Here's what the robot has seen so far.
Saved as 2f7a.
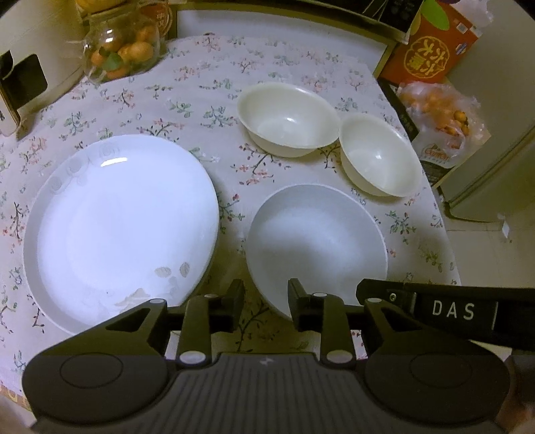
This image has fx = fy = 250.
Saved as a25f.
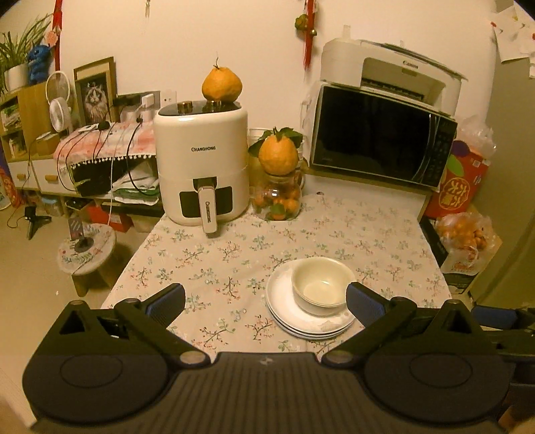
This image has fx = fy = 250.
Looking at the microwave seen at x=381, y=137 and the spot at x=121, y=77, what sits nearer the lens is the microwave seen at x=381, y=137.
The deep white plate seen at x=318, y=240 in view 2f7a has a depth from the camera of 0.212 m.
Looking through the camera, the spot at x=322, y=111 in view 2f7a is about 0.271 m away.
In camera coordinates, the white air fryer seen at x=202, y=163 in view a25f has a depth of 0.537 m.
